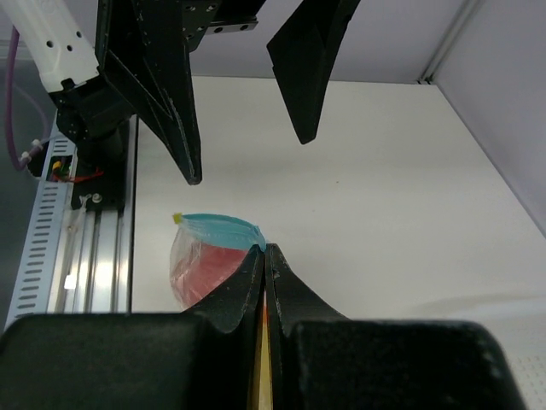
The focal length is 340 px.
> Would you say the surface at (520, 350) sits under 900 millimetres away from the camera? (yes/no)
Yes.
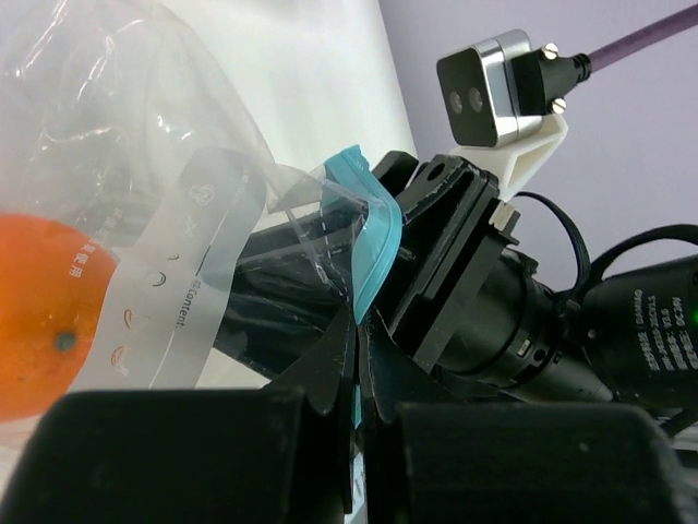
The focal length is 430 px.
> Would you say the surface at (482, 182) sits under 260 millimetres away from the camera? (yes/no)
Yes.
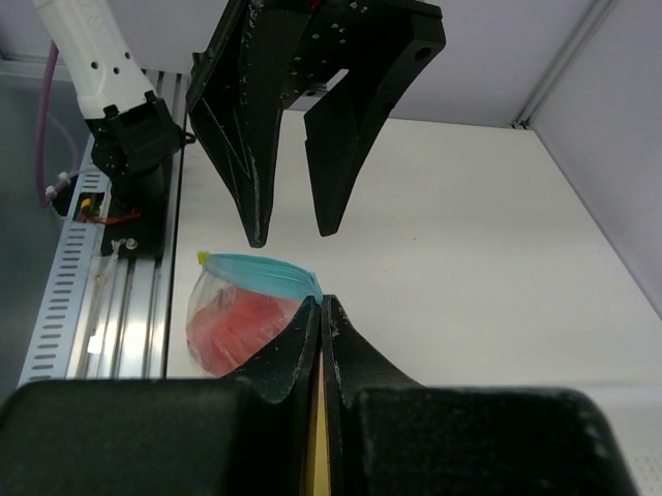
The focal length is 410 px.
> Would you say the surface at (193, 146) sits under 1000 millimetres away from the camera? (yes/no)
Yes.
